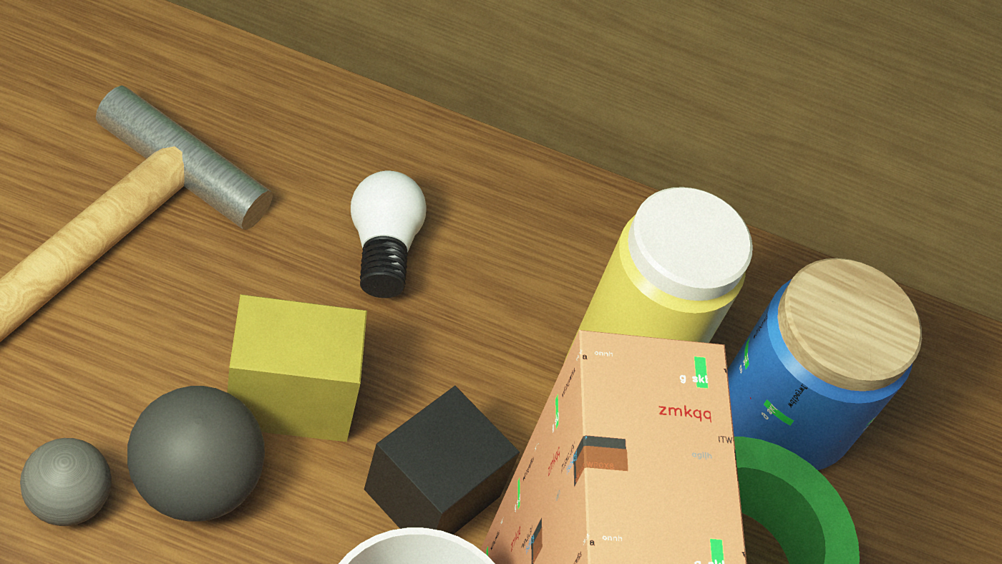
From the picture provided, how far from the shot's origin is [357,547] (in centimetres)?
64.9

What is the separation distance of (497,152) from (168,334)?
23.8 cm

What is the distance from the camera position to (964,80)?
83.84 inches

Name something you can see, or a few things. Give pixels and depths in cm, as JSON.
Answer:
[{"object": "block", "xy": [441, 466], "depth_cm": 74.1}, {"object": "ball", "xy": [195, 453], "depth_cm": 70.9}]

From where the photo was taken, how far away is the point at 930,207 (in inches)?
78.07

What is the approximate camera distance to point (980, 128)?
6.832 feet

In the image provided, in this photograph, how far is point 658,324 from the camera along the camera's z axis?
2.425 feet

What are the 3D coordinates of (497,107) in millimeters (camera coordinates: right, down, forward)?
(-5, -225, 1933)

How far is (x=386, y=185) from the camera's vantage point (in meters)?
0.84

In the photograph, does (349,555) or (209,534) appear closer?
(349,555)

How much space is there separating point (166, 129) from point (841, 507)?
1.401ft

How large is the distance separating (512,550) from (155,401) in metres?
0.19

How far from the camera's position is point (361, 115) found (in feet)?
3.03

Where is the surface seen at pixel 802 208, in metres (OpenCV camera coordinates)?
(0.390, -0.095, 1.938)

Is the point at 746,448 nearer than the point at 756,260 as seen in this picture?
Yes

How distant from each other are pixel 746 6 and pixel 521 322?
4.507 ft

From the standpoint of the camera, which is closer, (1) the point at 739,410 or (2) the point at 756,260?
(1) the point at 739,410

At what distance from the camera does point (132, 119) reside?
857 mm
